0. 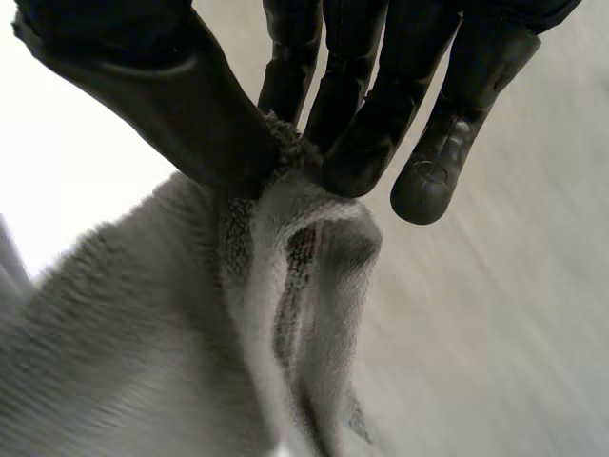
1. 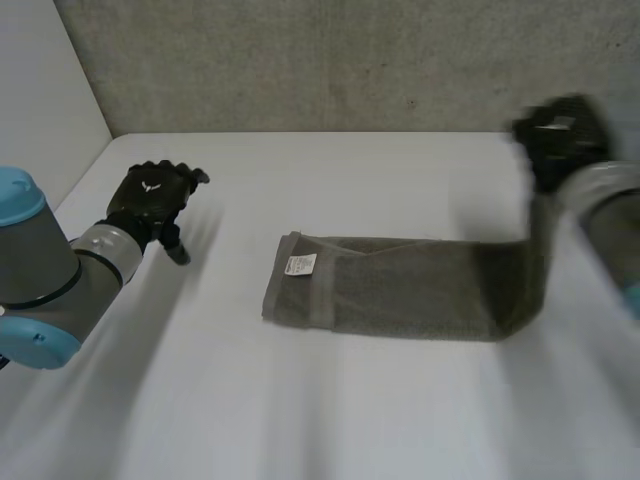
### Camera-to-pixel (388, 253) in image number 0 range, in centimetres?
I'd say 61.5 cm.

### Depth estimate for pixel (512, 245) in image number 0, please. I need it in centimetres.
That's 56.4 cm.

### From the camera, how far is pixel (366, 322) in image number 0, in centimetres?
The depth is 64.3 cm.

